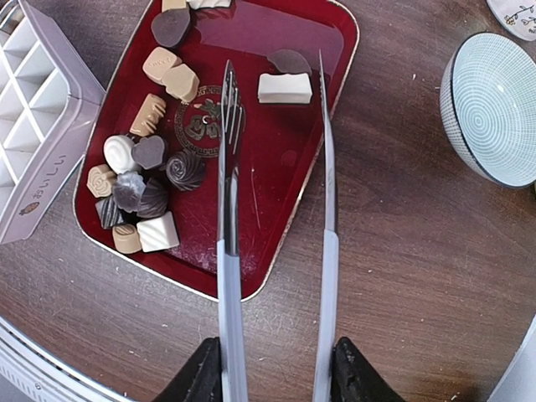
Determine the left-right offset of the chocolate located at (185, 167) from the fingertips. Use inches. Use a full sentence.
Answer: I need to move sideways to line up with the chocolate located at (185, 167), and the move is 2.4 in left.
lateral/vertical alignment correction for the dark red tray located at (281, 141)
Use inches. Use a full sentence.
Answer: In the plane at right angles to the fingers, the tool must move to align with the dark red tray located at (281, 141) by 0.2 in right and 1.7 in up.
Sideways, where's the white compartmented plastic box located at (51, 95) compared to the fingertips? Use inches. Use a full sentence.
Answer: To be in line with the white compartmented plastic box located at (51, 95), the fingertips should slide 6.9 in left.
How far must I push the gripper forward so the fingertips line up with the chocolate located at (185, 167)? Use inches. Use a full sentence.
Answer: The forward distance from the fingertips along the approach axis to the chocolate located at (185, 167) is 4.6 in.
The dark red tray located at (281, 141) is how far from the camera? Use inches. Use a full sentence.
Answer: From the viewpoint of this photo, the dark red tray located at (281, 141) is 8.0 in away.
Can you tell how far the white compartmented plastic box located at (51, 95) is from the camera? Use inches. Use a full sentence.
Answer: Seen from the camera, the white compartmented plastic box located at (51, 95) lies at a depth of 6.6 in.
